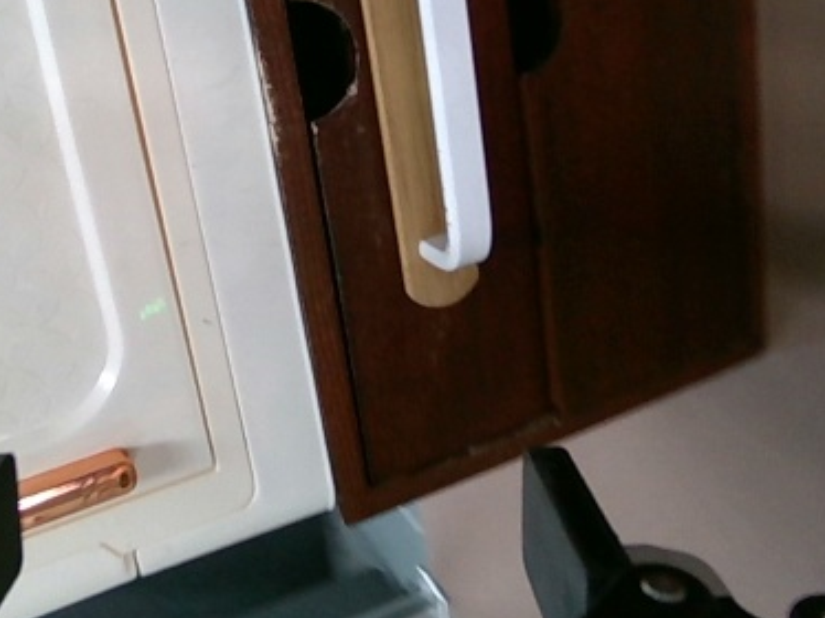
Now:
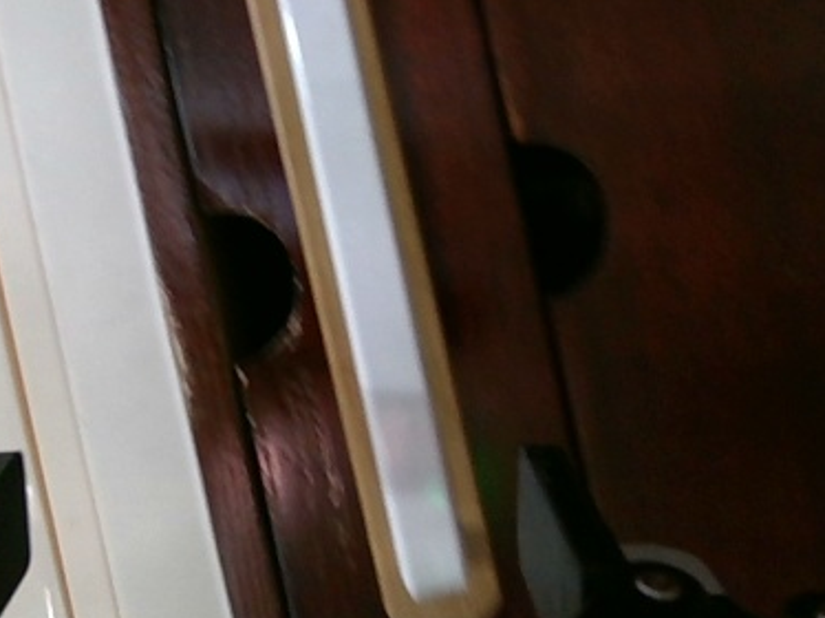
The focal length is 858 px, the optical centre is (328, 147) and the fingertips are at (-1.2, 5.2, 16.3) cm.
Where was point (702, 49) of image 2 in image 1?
out of view
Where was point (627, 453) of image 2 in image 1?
[558, 176]
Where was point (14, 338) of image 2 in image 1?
[138, 100]
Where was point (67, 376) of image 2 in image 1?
[181, 130]
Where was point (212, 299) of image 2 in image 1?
[294, 69]
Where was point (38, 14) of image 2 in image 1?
out of view
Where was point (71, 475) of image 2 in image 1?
[183, 208]
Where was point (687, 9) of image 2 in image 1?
out of view
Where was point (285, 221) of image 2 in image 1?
[352, 10]
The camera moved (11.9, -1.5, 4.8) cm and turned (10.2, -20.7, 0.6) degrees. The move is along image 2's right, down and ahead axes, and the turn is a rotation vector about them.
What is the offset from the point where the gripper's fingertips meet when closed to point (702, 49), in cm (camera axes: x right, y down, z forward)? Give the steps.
Match in image 1: out of view, so can't triangulate
Depth by eye ~ 21.5 cm
Right of the camera = (x - centre x) * depth / focal length = (702 - 328) * 21.5 / 858 = 9.4 cm
Down from the camera = (y - centre y) * depth / focal length = (49 - 147) * 21.5 / 858 = -2.5 cm
Offset = (right, down, depth) - fingertips = (9.4, -2.5, 21.5) - (-1.2, 5.2, 16.3) = (10.6, -7.7, 5.2) cm
Would closing now pinch that exact spot? no
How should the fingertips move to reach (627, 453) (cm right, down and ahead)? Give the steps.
Match in image 1: (558, 176)
Lens distortion: small
With the camera's turn undone = (558, 176) rotated by (-10.2, 20.7, -0.6) degrees = (958, 349)
Shift in x = 958 - 627 = 331 px
Pixels from centre = 958 - 328 = 630 px
Depth = (focal length * move right - pixels from centre * move ahead) / shift = (858 * 11.9 - 630 * 4.8) / 331 = (10210.2 - 3024) / 331 = 7186.2 / 331 = 21.7 cm
Right of the camera = (x - centre x) * depth / focal length = (627 - 328) * 21.7 / 858 = 7.6 cm
Down from the camera = (y - centre y) * depth / focal length = (453 - 147) * 21.7 / 858 = 7.7 cm
Offset = (right, down, depth) - fingertips = (7.6, 7.7, 21.7) - (-1.2, 5.2, 16.3) = (8.8, 2.5, 5.4) cm
Would closing now pinch that exact spot? no
